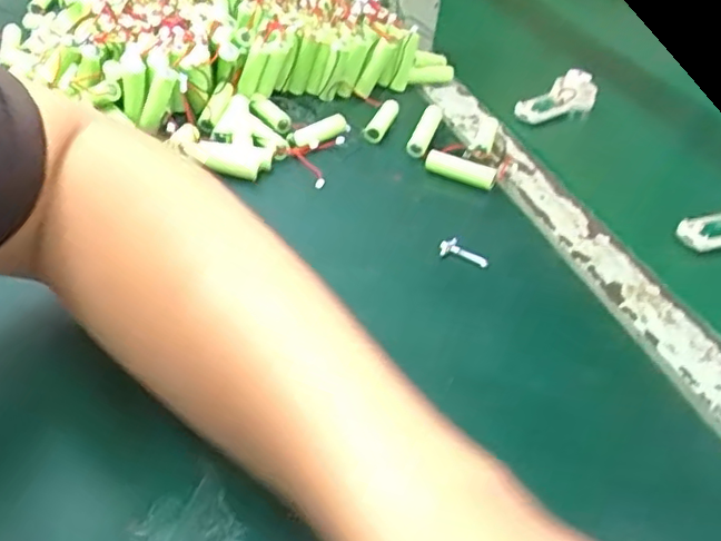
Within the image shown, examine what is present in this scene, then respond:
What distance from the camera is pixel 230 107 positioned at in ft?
1.705

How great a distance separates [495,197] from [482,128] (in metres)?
0.105

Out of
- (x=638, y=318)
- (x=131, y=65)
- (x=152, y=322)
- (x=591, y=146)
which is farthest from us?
(x=591, y=146)

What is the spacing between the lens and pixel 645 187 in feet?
3.641

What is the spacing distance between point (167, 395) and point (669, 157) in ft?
3.170

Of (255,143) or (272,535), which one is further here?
(255,143)

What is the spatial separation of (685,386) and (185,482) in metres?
0.248

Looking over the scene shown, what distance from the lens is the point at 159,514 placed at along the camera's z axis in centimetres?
26.2

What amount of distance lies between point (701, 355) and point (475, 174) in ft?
0.639

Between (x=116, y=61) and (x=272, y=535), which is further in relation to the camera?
(x=116, y=61)

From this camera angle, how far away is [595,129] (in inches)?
40.43

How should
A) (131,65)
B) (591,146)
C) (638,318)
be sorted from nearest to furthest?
(638,318) < (131,65) < (591,146)

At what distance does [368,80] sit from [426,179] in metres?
0.168

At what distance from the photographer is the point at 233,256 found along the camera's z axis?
0.248m

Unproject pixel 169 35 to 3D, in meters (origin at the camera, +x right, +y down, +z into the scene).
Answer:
(-0.141, -0.174, 0.506)

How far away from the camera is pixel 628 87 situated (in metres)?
0.915

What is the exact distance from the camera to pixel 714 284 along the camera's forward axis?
623 mm

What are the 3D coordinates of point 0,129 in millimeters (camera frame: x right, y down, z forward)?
(-130, -51, 248)

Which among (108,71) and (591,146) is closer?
(108,71)

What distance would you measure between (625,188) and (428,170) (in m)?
0.733

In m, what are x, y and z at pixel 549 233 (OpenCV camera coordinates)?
(0.125, -0.025, 0.454)

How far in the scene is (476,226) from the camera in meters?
0.459

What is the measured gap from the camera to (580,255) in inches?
17.13
